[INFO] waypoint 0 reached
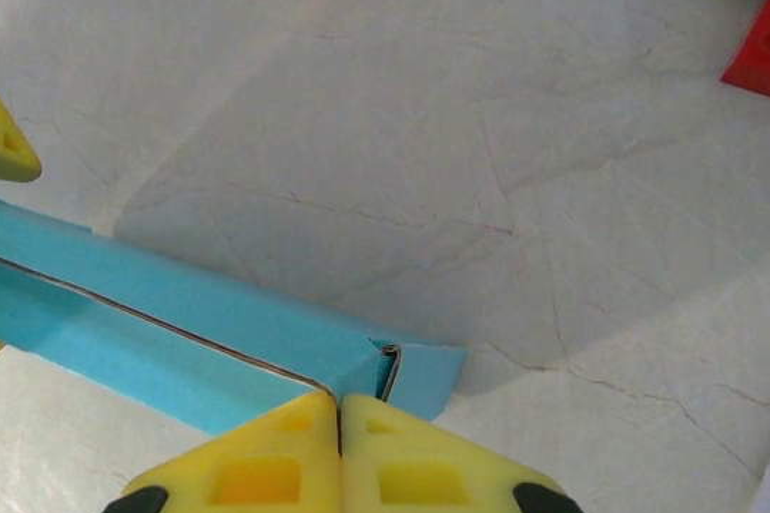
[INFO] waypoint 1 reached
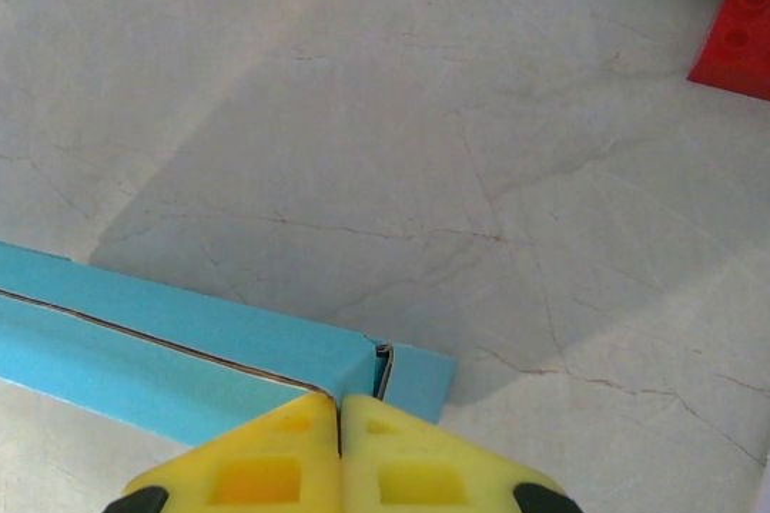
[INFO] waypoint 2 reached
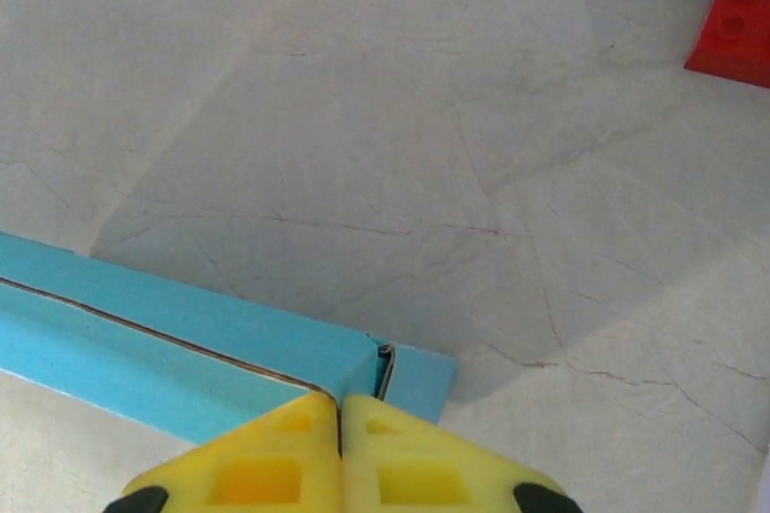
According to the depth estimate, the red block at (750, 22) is 191 millimeters from the camera.
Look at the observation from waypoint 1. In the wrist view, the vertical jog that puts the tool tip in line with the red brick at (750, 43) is 41 millimeters up.
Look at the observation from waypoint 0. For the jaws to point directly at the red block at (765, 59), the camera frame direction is up.
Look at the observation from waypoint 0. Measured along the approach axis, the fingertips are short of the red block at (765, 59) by 125 millimeters.
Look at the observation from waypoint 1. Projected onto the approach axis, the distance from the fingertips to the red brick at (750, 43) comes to 133 millimeters.
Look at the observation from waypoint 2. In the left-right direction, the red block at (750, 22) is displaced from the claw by 143 millimeters right.
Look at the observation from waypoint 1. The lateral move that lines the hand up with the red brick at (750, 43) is 145 millimeters right.
